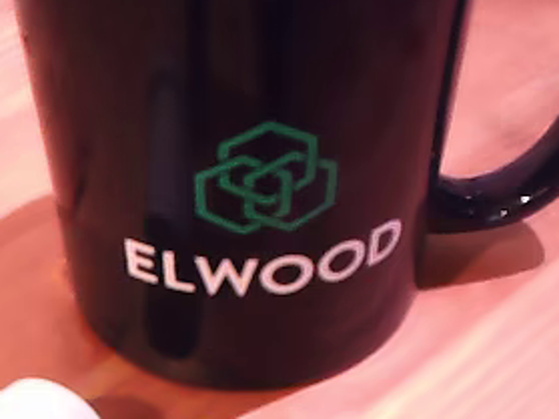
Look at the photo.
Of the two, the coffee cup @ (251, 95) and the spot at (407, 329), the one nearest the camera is the coffee cup @ (251, 95).
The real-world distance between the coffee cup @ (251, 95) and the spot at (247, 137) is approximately 8 mm.
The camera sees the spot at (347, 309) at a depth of 179 mm.
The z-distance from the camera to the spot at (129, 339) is 186 mm.
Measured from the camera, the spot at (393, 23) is 143 mm away.
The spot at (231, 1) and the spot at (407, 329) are 96 mm apart.
